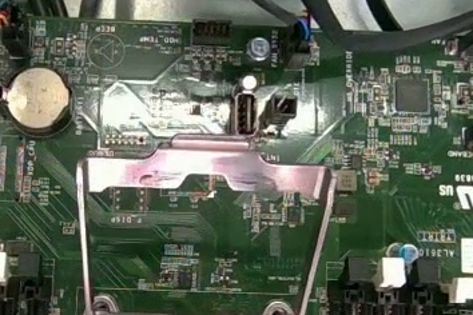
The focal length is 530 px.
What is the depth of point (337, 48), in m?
0.177
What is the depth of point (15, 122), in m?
0.168
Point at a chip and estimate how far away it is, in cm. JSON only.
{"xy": [410, 91], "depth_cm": 17.6}
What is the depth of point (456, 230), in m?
0.172
